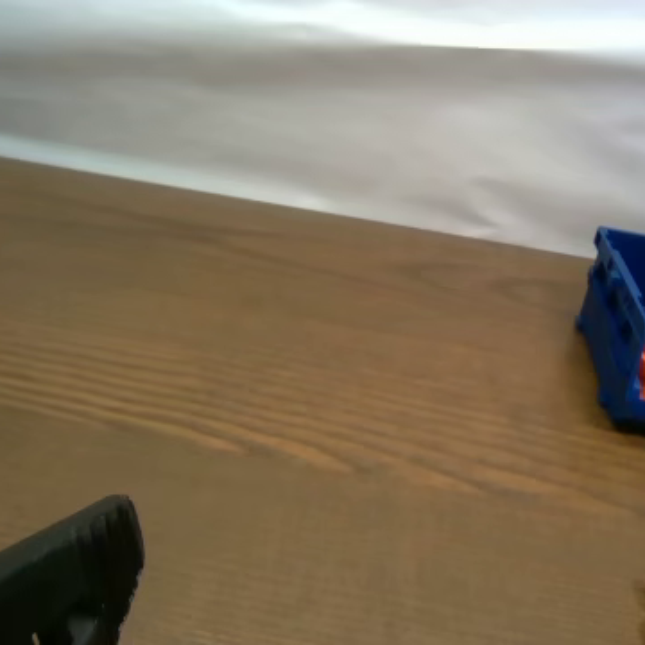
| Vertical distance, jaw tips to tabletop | 16.4 centimetres. |
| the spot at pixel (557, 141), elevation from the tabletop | 11.5 centimetres. |
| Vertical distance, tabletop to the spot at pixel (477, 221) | 2.0 centimetres. |
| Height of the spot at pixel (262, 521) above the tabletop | 0.0 centimetres. |
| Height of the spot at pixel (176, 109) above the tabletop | 8.2 centimetres. |
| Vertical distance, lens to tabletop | 24.5 centimetres. |
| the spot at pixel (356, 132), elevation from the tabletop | 9.0 centimetres. |
